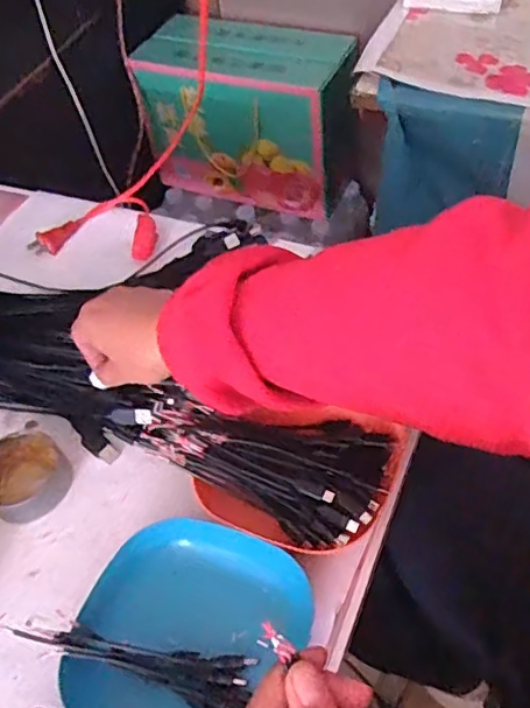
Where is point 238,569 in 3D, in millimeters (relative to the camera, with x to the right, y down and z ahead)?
(-17, 140, 426)

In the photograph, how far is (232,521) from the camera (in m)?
0.436

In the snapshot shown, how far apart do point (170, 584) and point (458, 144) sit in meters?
0.582

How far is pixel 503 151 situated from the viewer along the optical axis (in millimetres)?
733

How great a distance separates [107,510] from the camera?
0.489 metres

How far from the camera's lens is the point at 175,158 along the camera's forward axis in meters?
1.121

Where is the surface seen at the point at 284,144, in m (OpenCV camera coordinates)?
(0.031, -0.321, 0.997)

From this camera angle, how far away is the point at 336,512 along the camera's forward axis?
0.433 metres

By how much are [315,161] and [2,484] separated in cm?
69.7

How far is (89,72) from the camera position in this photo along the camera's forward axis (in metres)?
0.917

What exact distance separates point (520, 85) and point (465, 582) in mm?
558

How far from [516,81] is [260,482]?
22.91 inches

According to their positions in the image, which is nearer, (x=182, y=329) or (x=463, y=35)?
(x=182, y=329)

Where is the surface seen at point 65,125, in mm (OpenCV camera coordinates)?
(-280, -322, 937)

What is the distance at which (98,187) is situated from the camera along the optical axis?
1.016 meters

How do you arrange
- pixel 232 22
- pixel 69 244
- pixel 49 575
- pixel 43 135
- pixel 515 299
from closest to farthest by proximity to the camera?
1. pixel 515 299
2. pixel 49 575
3. pixel 69 244
4. pixel 43 135
5. pixel 232 22

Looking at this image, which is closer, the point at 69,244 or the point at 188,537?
the point at 188,537

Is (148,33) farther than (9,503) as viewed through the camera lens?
Yes

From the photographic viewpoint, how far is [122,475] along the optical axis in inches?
19.86

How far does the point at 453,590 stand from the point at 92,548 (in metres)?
0.280

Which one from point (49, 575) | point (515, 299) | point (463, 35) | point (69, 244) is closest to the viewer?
point (515, 299)

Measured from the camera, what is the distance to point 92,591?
42.0 cm

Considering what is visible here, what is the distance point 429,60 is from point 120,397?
22.14 inches
